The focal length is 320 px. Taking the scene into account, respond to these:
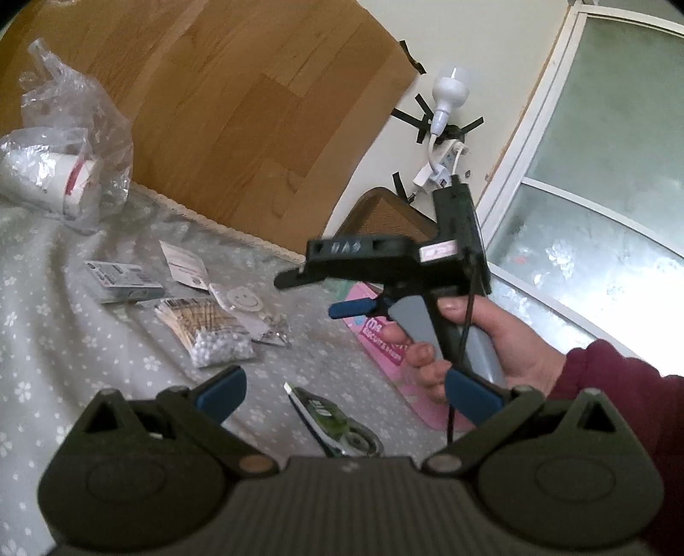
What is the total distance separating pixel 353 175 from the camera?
1.984 ft

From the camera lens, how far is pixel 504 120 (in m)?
0.761

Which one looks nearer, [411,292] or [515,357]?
[515,357]

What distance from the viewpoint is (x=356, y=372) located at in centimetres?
36.5

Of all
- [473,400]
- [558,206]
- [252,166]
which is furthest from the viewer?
[558,206]

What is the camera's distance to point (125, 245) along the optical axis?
0.314m

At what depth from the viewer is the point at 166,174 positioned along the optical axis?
0.419m

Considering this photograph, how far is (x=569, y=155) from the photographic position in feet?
2.242

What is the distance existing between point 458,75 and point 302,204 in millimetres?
427

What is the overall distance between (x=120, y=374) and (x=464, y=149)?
72.0 cm

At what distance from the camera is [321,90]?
0.473 metres

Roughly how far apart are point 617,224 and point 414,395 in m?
0.680

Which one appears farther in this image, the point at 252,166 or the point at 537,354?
the point at 252,166

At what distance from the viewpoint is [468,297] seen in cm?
21.4

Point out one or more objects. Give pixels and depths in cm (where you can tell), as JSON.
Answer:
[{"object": "maroon sleeve", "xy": [620, 385]}, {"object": "grey-blue box", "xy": [124, 282], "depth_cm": 22.3}, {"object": "white cup", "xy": [64, 171]}, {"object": "card", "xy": [184, 265], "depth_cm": 34.8}, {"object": "pink box", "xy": [382, 347]}]

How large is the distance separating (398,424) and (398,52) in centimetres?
64.7

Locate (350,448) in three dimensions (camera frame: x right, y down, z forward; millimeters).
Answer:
(0, 115, 214)

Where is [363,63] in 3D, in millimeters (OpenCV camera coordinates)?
(24, -423, 478)
